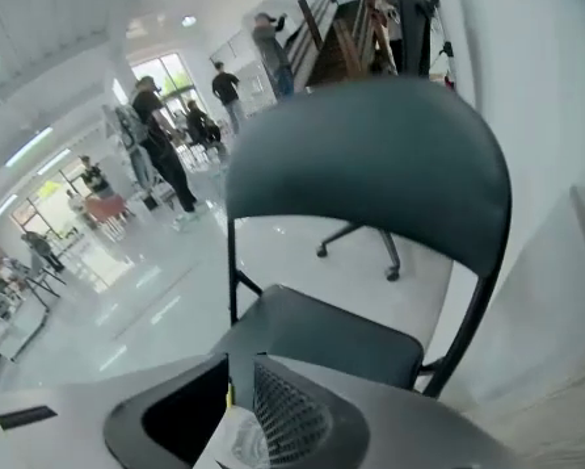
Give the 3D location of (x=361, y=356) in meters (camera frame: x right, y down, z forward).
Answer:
(0.134, 0.215, 0.326)

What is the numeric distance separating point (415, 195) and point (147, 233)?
283.1 centimetres

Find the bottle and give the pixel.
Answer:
(244, 438)

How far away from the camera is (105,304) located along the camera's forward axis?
126.9 cm

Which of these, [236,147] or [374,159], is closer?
[374,159]

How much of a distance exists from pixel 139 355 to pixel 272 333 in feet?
3.593

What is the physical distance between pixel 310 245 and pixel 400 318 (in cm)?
63.8

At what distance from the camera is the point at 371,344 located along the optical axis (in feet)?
1.115

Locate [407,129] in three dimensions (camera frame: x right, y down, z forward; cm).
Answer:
(12.4, -11.0, 19.6)

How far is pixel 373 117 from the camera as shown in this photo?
0.213m

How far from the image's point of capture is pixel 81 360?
80.0cm

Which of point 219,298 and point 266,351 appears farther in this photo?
point 219,298

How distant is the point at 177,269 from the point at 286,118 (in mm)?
1516

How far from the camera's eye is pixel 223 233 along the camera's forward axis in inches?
64.32

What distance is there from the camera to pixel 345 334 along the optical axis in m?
0.368

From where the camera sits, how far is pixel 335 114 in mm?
236

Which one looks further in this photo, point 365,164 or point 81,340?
point 81,340

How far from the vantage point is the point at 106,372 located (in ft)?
2.426
